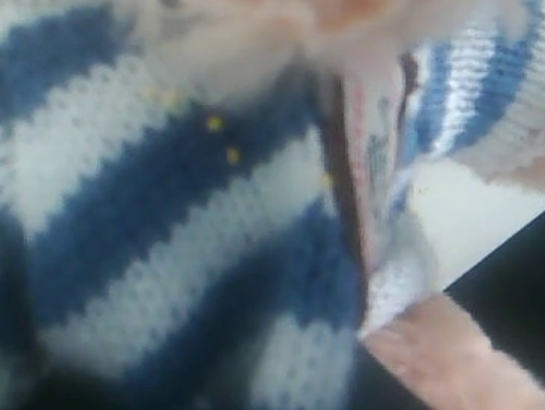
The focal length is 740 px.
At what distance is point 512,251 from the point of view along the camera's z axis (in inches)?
13.54

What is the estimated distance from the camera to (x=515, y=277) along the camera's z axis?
1.154 feet

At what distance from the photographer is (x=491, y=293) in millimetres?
348

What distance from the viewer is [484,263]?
0.338m

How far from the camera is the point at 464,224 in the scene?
32.2cm

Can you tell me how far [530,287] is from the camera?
0.359 metres
